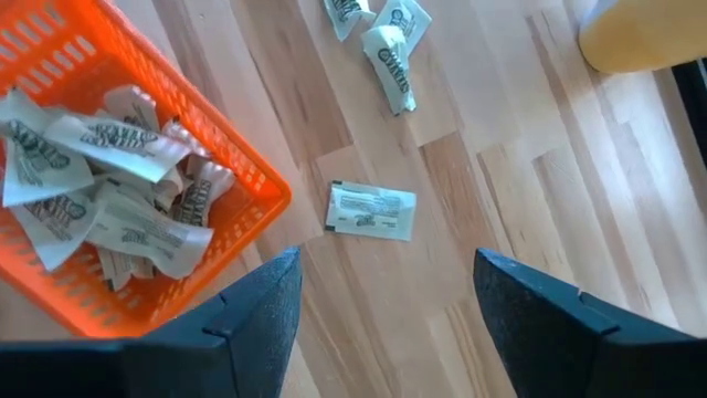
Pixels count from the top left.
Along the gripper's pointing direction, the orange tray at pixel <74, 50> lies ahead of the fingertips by 11.5 cm.
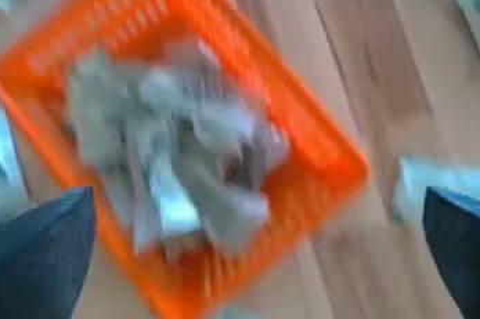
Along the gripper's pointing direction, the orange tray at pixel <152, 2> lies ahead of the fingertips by 16.0 cm.
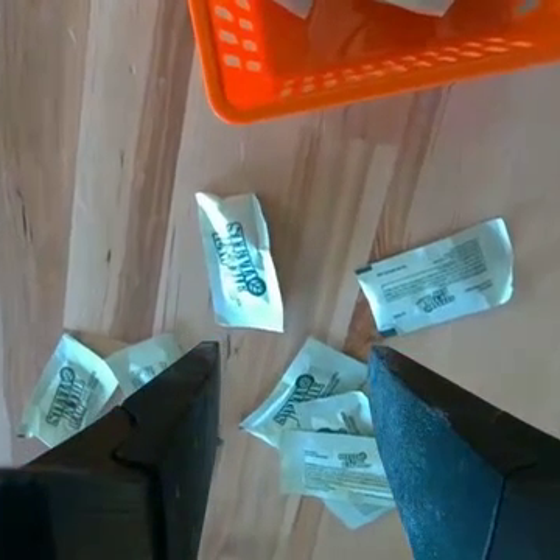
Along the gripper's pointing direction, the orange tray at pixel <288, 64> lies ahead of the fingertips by 11.2 cm.
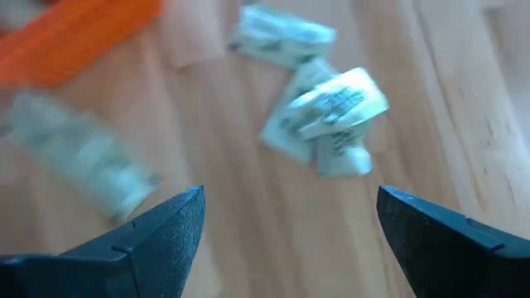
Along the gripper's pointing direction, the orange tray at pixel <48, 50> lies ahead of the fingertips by 3.9 cm.
